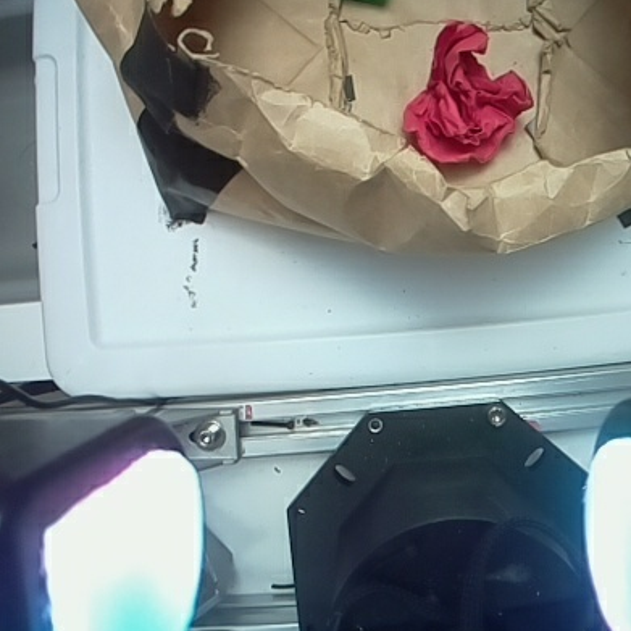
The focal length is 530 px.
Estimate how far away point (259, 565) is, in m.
0.27
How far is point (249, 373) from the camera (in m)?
0.27
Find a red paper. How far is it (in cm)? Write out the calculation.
Pixel: (467, 96)
Opposite edges: (429, 76), (511, 133)
Size in the image = √((511 − 429)² + (133 − 76)²) = 100 px
Actual size ≈ 4.9 cm
Distance from the camera = focal length × actual size / size in the image = 530 × 4.9 / 100 = 26.0 cm
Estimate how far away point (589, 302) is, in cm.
27.4
